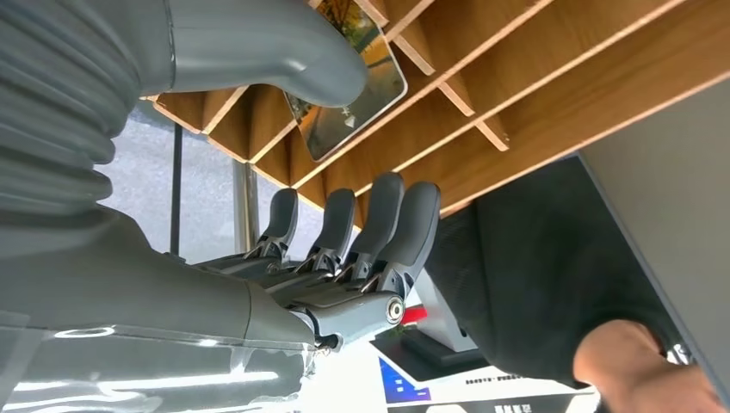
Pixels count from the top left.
Between the spot at pixel (421, 316) and the spot at pixel (374, 52), the lens is nearest to the spot at pixel (374, 52).
Between the spot at pixel (410, 70) and the spot at pixel (390, 171), the lens is nearest to the spot at pixel (410, 70).
Taking depth into account, the spot at pixel (410, 70) and the spot at pixel (390, 171) are 47 mm apart.
The estimated depth of the spot at pixel (379, 28) from the camera is 119 mm.
